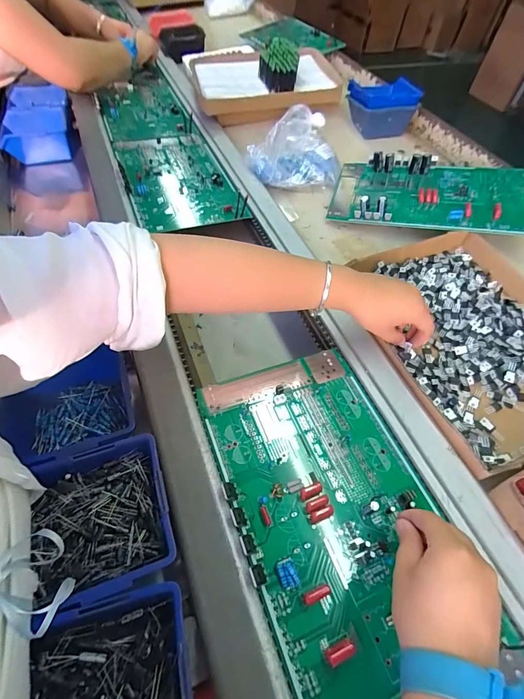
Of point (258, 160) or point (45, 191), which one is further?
point (45, 191)

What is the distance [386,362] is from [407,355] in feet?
0.09

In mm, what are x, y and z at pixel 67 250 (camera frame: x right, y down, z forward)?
(-156, -80, 281)

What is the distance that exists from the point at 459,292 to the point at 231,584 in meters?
0.44

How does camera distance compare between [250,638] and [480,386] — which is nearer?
[250,638]

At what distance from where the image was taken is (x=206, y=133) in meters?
0.78

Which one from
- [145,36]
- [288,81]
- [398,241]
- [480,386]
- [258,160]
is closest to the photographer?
[480,386]

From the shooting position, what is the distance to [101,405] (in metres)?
0.42

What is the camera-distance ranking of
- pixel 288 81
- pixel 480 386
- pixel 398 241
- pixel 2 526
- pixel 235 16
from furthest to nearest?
pixel 235 16 > pixel 288 81 > pixel 398 241 > pixel 480 386 > pixel 2 526

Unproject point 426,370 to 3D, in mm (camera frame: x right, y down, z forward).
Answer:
(197, 25, 418)

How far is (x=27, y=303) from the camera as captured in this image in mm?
249

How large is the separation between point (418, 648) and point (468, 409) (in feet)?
0.85

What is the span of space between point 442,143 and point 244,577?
2.842 ft

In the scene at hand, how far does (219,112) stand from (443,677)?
95.0 cm

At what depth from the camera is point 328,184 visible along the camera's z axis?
672 mm

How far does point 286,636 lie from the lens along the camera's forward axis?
272 millimetres

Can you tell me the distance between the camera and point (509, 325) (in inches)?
17.86

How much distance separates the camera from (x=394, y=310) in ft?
1.23

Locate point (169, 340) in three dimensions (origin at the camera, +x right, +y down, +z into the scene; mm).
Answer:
(-109, -11, 414)

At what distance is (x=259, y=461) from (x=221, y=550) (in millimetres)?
86

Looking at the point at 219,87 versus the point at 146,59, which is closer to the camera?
the point at 219,87

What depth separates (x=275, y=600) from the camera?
28.5 cm

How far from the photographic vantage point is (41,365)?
284mm
